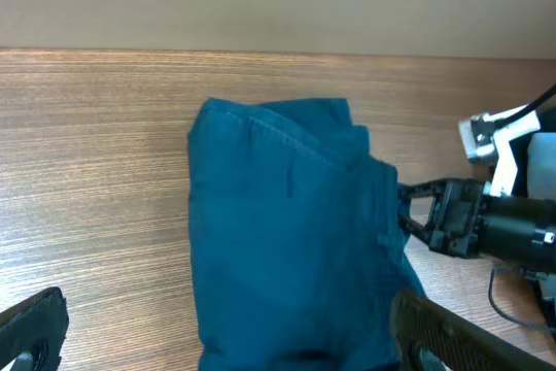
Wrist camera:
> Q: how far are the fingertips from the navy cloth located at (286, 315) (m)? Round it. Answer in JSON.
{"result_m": 0.24}
